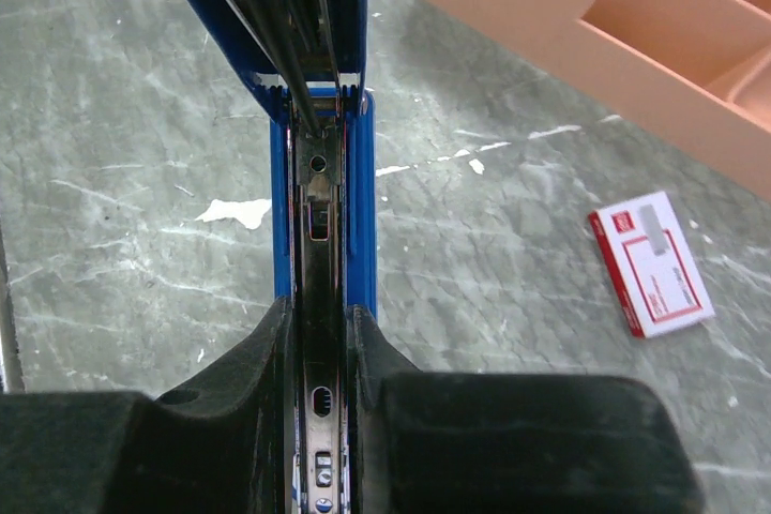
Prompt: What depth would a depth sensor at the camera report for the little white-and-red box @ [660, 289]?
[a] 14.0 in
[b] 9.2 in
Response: [b] 9.2 in

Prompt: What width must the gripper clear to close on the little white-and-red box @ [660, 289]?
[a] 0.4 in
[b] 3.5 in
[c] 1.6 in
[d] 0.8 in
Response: [c] 1.6 in

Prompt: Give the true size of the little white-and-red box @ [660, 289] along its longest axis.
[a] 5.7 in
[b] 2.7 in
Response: [b] 2.7 in

